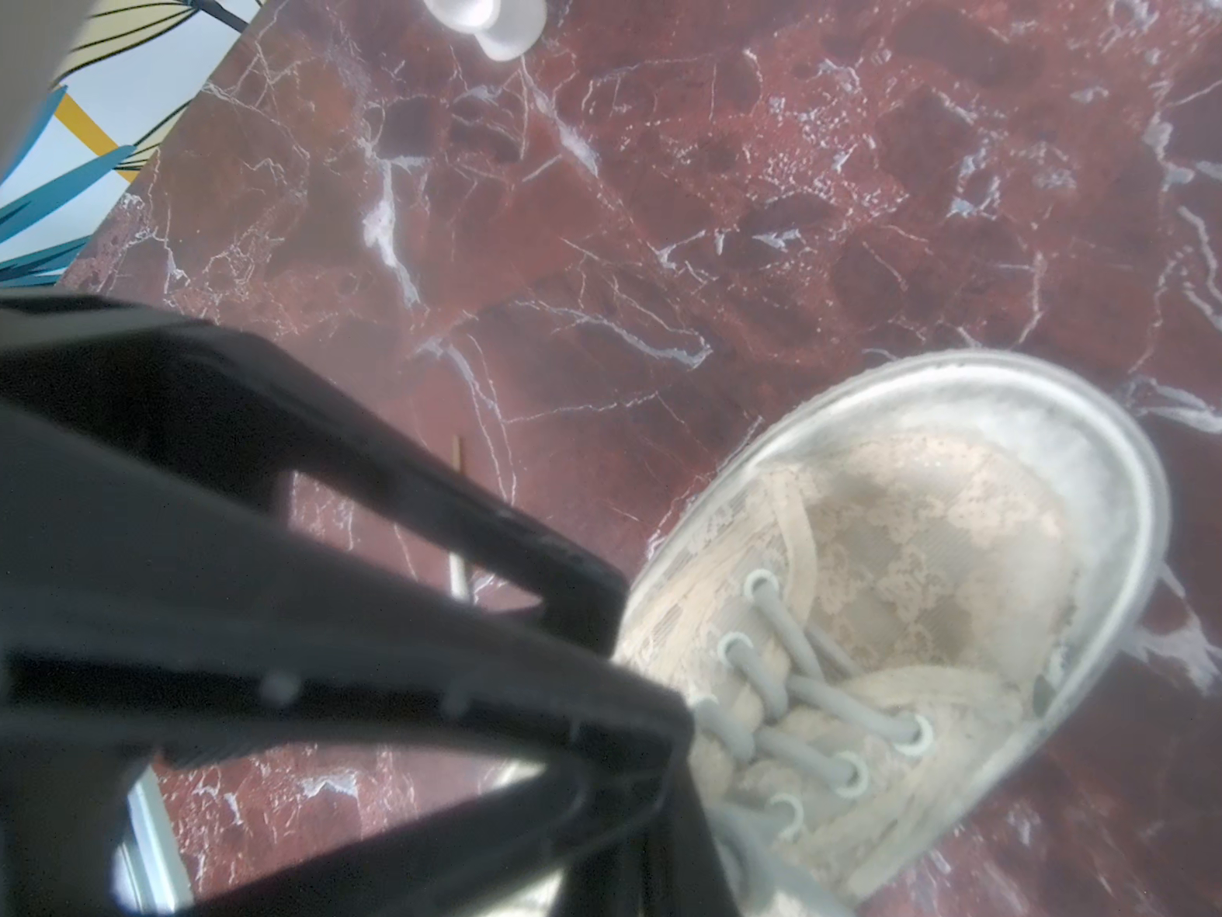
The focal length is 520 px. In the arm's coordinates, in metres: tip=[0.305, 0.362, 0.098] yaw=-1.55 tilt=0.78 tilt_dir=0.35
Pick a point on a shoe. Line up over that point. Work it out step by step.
Shoe: pixel (890, 596)
Going straight down, the gripper lands at: (639, 757)
Offset right in the image ≈ 0.051 m
Offset up in the image ≈ 0.028 m
Image right, in the arm's axes = (cos(yaw), sin(yaw)) = (cos(-1.55), sin(-1.55)) = (0.021, -1.000)
Image up, in the arm's axes = (-sin(yaw), cos(yaw)) = (1.000, 0.021)
Move = offset right * image right + offset up * image up = 0.051 * (0.021, -1.000) + 0.028 * (1.000, 0.021) = (0.029, -0.050) m
New position = tip + move = (0.305, 0.362) + (0.029, -0.050) = (0.334, 0.312) m
Distance to move = sqrt(0.029^2 + (-0.050)^2) = 0.058 m
Lined up before the move (within 0.02 m)? 0.058 >= 0.02, so no
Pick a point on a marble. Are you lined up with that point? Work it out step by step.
Marble: pixel (584, 250)
Going straight down, the gripper lands at: (639, 757)
Offset right in the image ≈ -0.052 m
Offset up in the image ≈ 0.164 m
Image right, in the arm's axes = (cos(yaw), sin(yaw)) = (cos(-1.55), sin(-1.55)) = (0.021, -1.000)
Image up, in the arm's axes = (-sin(yaw), cos(yaw)) = (1.000, 0.021)
Move = offset right * image right + offset up * image up = -0.052 * (0.021, -1.000) + 0.164 * (1.000, 0.021) = (0.163, 0.055) m
New position = tip + move = (0.305, 0.362) + (0.163, 0.055) = (0.468, 0.417) m
Distance to move = sqrt(0.163^2 + 0.055^2) = 0.172 m
Lined up (within 0.02 m)? 0.172 >= 0.02, so no
